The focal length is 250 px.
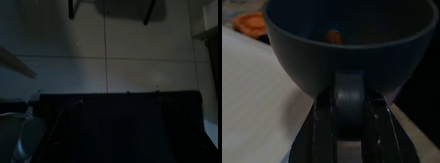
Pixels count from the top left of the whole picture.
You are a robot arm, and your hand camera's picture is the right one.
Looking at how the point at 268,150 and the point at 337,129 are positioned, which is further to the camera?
the point at 268,150

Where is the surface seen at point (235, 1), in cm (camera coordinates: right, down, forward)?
(-18.9, -15.9, 49.6)

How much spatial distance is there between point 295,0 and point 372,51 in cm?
9.3

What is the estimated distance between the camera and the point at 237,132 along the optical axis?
180 millimetres

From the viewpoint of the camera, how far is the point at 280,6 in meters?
0.162

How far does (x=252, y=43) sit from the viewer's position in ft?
0.899

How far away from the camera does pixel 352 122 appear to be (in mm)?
93

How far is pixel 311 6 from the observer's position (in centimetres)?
18.2

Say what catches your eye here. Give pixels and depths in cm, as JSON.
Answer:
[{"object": "dark blue bowl", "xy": [349, 34], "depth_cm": 19.5}]

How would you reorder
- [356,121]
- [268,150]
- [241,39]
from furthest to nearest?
[241,39]
[268,150]
[356,121]

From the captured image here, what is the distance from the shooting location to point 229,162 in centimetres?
16.1

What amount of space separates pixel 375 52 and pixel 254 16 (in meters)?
0.297

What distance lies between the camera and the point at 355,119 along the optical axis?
9.3 centimetres

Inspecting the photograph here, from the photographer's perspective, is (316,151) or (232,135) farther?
(232,135)

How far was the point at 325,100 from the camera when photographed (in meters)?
0.094

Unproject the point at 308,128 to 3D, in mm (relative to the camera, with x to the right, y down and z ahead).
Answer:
(-7, 15, 84)
